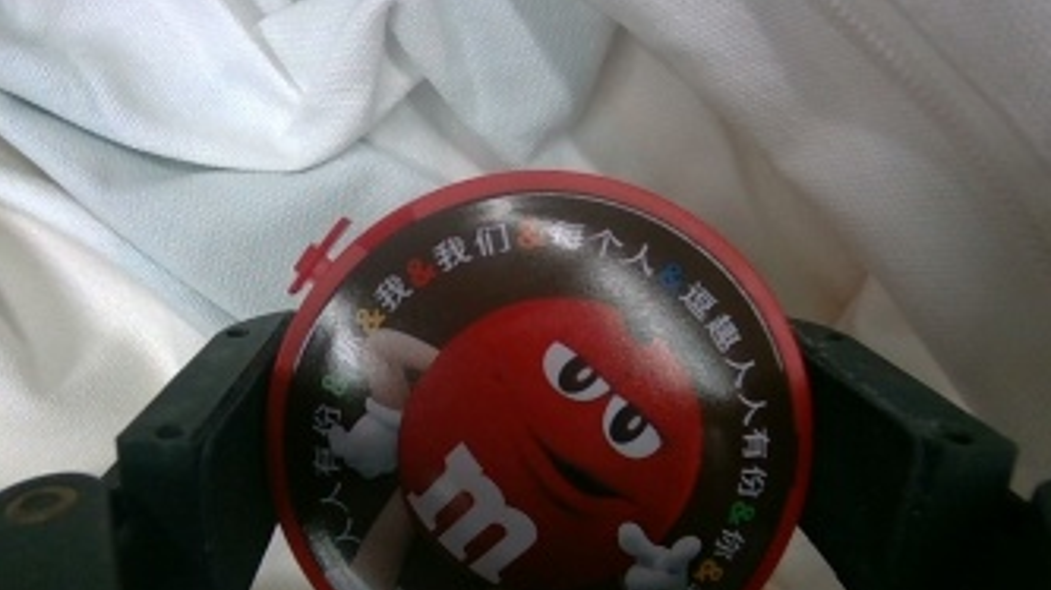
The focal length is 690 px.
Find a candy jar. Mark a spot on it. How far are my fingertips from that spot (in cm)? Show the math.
Where the fingertips would meet: at (516, 364), depth ≈ 11.2 cm
Candy jar: at (538, 430), depth ≈ 6.7 cm
Ahead = object depth - fingertip depth = 6.7 - 11.2 = -4.5 cm
Right of the fingertips ≈ -0.1 cm
Down from the fingertips ≈ 0.3 cm
Distance = √(ahead² + right² + down²) = √((-4.5)² + (-0.1)² + 0.3²) = 4.5 cm
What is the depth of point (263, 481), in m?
0.08
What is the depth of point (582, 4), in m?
0.13
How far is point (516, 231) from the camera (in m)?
0.07
